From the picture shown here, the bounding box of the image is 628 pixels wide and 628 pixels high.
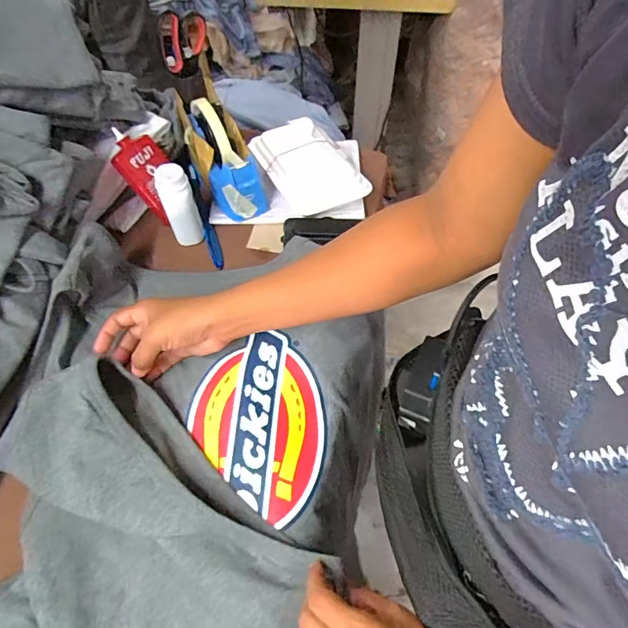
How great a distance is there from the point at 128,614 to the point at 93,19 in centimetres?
140.5

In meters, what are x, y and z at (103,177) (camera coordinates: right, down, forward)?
(-0.257, -0.167, 0.539)

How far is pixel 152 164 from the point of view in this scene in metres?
0.545

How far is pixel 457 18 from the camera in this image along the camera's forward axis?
1078 mm

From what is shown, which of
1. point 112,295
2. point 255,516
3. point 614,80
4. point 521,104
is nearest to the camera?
point 614,80

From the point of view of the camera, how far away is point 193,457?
1.362 ft

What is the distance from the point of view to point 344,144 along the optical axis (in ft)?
2.060

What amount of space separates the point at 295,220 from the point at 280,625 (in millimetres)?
428

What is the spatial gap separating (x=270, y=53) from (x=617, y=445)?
5.903 feet

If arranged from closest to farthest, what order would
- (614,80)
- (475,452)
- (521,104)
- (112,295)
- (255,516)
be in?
(614,80), (521,104), (475,452), (255,516), (112,295)

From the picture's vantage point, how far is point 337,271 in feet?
1.295

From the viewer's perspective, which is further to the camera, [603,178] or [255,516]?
[255,516]

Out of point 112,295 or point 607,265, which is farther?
point 112,295

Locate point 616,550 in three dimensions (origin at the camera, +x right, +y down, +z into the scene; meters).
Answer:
(0.117, 0.091, 0.170)

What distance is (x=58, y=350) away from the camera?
1.456ft

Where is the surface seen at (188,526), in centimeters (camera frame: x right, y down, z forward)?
(-10.3, 17.4, 36.3)

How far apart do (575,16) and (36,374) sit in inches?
19.32

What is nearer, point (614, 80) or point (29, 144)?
point (614, 80)

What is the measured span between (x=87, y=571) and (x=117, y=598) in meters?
0.034

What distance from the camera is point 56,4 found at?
1.488ft

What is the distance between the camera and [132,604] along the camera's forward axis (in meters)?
0.357

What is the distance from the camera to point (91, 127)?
0.515 metres

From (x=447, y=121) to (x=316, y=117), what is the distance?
516 millimetres
